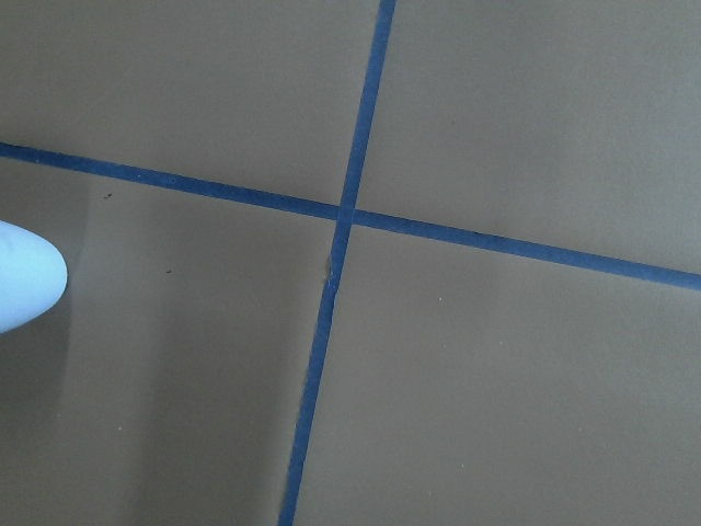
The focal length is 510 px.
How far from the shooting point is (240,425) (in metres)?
0.343

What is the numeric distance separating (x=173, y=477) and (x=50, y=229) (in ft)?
0.615

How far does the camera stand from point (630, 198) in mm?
335

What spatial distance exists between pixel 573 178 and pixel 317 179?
0.170 m

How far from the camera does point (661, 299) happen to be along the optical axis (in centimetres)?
33.7

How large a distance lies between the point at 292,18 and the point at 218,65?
5.9cm

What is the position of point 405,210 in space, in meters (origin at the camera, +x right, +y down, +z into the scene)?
(0.036, -0.034, 0.338)

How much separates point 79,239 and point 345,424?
0.718 ft

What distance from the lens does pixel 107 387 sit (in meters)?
0.344

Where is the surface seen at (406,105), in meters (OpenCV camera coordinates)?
(0.037, -0.103, 0.336)

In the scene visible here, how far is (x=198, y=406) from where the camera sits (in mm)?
343

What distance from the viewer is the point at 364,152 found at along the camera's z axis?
0.337 meters

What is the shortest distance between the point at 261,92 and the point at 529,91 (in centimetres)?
17.8

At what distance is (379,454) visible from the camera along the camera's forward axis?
0.342 m

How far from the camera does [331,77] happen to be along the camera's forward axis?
33.7 cm

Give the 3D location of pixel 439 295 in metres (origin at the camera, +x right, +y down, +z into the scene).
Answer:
(0.059, 0.023, 0.339)

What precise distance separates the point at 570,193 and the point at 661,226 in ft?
0.211

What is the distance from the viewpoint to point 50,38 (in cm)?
33.9
